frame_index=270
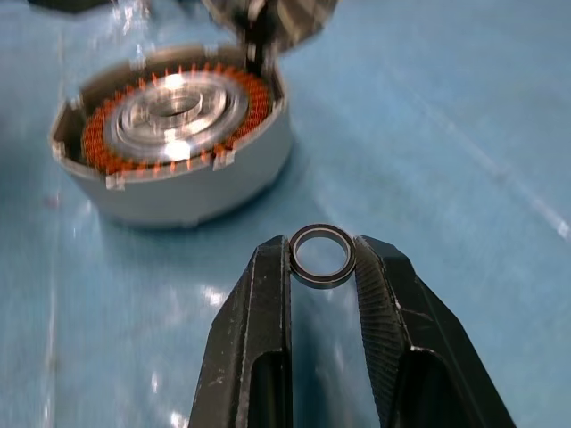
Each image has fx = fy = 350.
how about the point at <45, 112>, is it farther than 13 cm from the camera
yes
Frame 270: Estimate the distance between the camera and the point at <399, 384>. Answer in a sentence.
I'd say 6.3 cm.
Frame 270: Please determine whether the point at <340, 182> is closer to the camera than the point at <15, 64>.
yes
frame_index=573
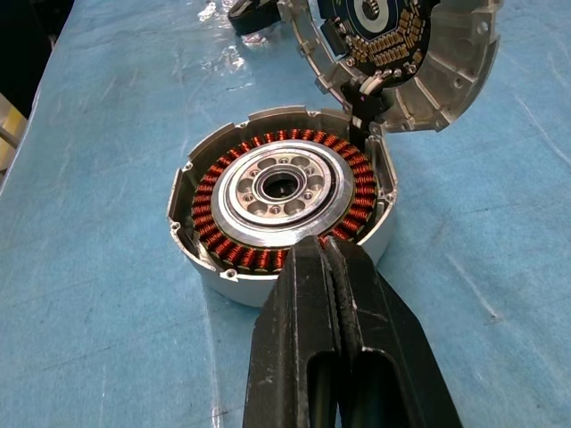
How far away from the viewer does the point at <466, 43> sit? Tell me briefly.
Close to 10.2 cm.
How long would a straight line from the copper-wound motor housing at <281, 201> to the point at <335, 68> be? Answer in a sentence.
It comes to 6.3 cm.
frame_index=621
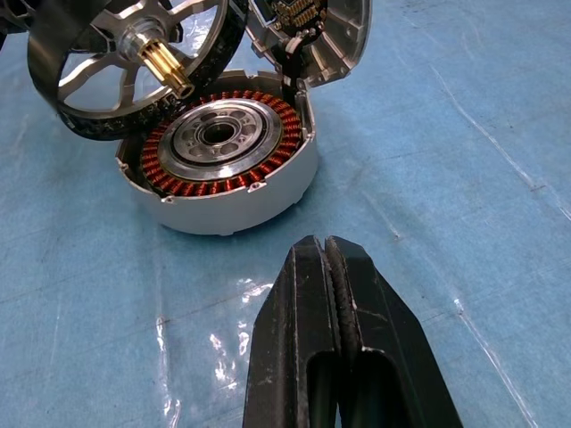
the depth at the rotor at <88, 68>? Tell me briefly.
13.4 cm from the camera.
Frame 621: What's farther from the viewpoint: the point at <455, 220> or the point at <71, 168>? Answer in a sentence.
It's the point at <71, 168>.
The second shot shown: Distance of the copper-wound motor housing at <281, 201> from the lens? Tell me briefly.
Close to 14.6 cm.
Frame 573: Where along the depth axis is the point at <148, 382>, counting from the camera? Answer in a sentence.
It's 14.4 cm away.
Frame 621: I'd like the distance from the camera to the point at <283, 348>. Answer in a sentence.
It's about 6.2 cm away.
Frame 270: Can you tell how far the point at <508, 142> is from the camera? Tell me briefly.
About 16.2 cm.
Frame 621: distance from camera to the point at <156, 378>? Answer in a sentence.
It's roughly 13.8 cm from the lens.
